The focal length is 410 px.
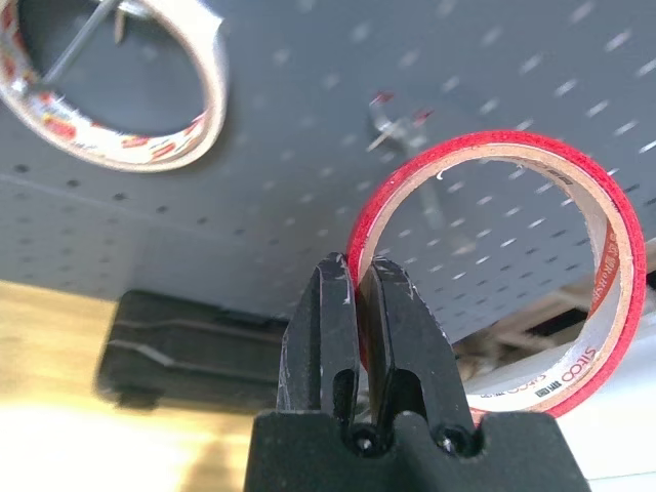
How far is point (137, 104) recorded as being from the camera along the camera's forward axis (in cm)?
17.5

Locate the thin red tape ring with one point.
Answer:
[605,245]

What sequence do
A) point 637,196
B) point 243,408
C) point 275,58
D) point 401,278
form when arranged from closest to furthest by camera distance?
point 401,278 < point 275,58 < point 637,196 < point 243,408

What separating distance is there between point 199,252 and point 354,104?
5.89 inches

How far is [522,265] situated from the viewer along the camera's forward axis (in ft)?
1.004

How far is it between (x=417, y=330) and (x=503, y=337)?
1.234 metres

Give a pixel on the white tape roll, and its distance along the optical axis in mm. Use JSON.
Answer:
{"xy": [122, 137], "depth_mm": 184}

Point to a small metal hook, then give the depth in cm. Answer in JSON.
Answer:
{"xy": [396, 122], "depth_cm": 19.9}

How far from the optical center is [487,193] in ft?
0.793

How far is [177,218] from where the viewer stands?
249 millimetres

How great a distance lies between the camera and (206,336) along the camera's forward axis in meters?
0.320

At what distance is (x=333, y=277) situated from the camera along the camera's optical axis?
109mm

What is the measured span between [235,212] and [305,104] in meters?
0.086

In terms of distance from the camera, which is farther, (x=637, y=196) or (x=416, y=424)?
(x=637, y=196)

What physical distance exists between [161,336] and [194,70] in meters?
0.209

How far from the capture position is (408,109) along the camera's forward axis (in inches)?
7.61

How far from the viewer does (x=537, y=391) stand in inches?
5.23

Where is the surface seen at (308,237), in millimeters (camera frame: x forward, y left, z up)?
(267, 8, 6)

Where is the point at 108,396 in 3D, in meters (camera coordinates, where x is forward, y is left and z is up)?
(0.290, 0.152, -0.107)

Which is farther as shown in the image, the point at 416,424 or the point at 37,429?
the point at 37,429
